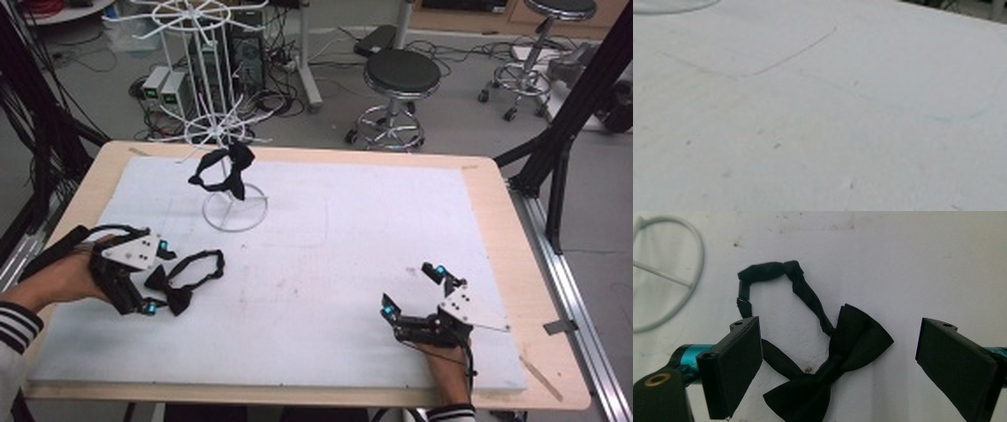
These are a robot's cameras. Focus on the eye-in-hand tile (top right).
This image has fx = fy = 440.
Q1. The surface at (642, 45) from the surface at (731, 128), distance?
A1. approx. 0.129m

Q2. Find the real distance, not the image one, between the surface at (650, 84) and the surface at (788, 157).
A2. approx. 0.108m

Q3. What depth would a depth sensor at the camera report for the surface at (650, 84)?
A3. approx. 0.266m

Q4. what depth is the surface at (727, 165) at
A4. approx. 0.209m

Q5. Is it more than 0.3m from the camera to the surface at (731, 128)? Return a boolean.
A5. false

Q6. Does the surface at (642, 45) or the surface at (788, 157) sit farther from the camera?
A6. the surface at (642, 45)

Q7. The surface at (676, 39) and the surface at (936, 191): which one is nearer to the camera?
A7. the surface at (936, 191)

